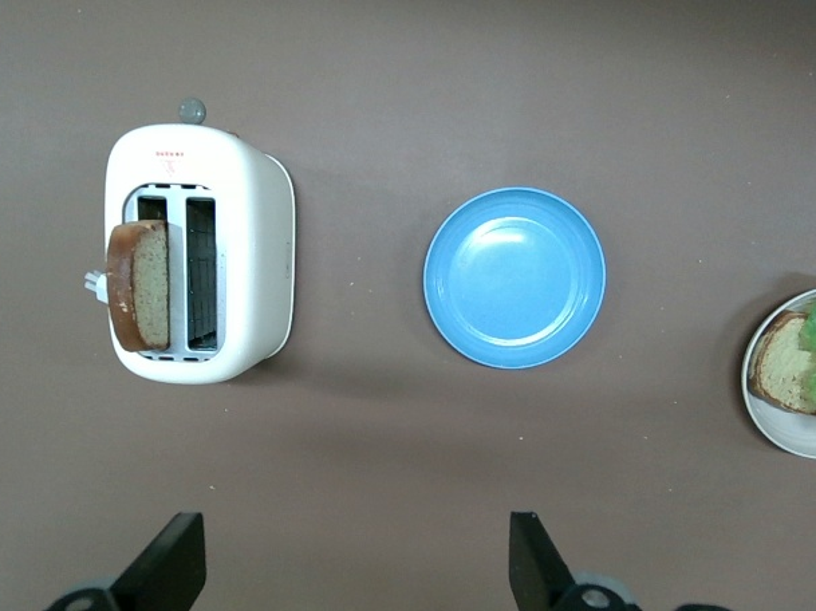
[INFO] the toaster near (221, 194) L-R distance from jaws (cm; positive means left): 13.1
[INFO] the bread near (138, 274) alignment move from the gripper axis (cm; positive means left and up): 18.1, 8.3
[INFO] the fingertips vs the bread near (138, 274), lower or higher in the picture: lower
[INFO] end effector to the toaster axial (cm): 27.8
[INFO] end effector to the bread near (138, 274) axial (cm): 23.3
